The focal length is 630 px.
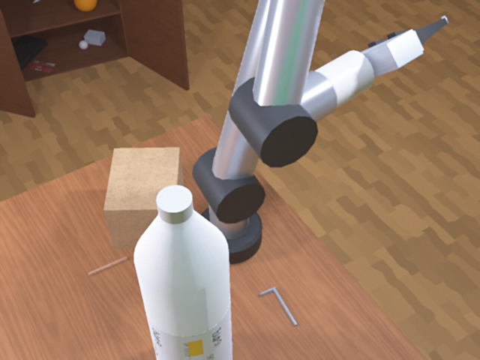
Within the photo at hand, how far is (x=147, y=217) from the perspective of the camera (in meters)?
0.824

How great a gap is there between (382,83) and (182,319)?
1940 mm

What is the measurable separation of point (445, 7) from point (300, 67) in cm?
233.6

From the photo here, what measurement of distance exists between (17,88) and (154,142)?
132.6cm

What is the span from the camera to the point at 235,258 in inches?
33.18

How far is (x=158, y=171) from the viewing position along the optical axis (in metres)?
0.856

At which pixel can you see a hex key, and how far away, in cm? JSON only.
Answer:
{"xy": [282, 303], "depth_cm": 81.1}

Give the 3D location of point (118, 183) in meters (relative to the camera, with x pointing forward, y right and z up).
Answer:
(0.842, -0.163, -0.005)

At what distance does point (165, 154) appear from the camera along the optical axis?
0.877 metres

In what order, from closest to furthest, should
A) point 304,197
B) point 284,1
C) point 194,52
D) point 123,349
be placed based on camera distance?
point 284,1, point 123,349, point 304,197, point 194,52

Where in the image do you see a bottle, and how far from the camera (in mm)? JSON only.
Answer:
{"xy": [185, 281], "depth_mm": 553}

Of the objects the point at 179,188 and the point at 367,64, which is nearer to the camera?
the point at 179,188

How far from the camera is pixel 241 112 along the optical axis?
2.143 ft

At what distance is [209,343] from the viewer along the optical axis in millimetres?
638

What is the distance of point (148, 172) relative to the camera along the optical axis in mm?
855

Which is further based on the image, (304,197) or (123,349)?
(304,197)

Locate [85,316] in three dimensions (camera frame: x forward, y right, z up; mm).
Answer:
(804, -199, -176)

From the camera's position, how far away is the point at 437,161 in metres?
2.095

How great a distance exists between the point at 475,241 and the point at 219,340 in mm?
1422
